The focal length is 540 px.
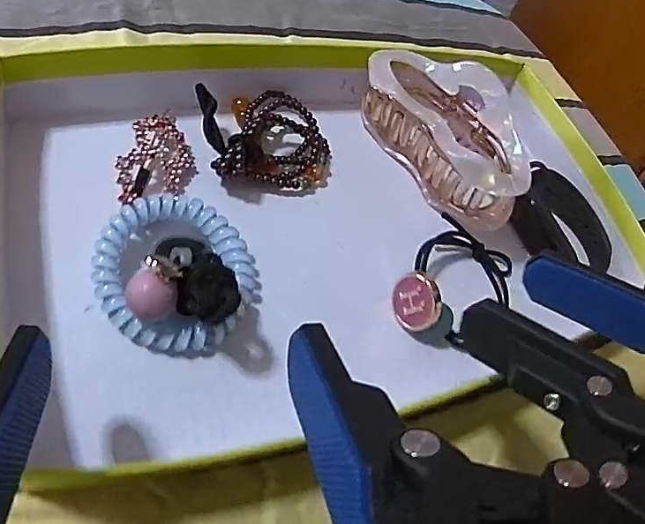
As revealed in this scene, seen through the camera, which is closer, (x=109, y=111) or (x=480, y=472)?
(x=480, y=472)

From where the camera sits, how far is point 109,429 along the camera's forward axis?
0.143 m

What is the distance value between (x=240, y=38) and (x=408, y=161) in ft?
0.363

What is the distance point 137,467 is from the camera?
11.2 centimetres

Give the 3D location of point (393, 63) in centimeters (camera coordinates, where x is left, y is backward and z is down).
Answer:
(-3.5, -23.2, -8.6)

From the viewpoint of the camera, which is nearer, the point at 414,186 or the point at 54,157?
the point at 54,157

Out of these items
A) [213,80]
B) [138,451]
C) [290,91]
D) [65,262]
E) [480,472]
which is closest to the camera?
[480,472]

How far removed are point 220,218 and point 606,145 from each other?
0.297 m

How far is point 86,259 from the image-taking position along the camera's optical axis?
167 millimetres

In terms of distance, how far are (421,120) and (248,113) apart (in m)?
0.072

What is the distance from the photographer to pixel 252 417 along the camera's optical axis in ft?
0.529

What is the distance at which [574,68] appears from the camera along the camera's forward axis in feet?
3.235

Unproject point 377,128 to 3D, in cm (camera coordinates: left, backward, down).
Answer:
(-2.6, -24.3, -6.0)

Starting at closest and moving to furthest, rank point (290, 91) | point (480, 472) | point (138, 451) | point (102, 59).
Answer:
point (480, 472) → point (138, 451) → point (102, 59) → point (290, 91)

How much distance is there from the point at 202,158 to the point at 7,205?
0.079 m

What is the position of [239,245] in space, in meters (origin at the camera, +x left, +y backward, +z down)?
(0.028, -0.180, -0.005)

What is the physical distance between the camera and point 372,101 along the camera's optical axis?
235 millimetres

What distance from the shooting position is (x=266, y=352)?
0.174 metres

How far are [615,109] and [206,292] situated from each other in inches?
35.99

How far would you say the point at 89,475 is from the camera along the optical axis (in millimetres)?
112

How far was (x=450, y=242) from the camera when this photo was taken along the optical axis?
22.5 centimetres

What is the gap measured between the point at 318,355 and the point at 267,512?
0.217 feet

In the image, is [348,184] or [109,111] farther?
[348,184]
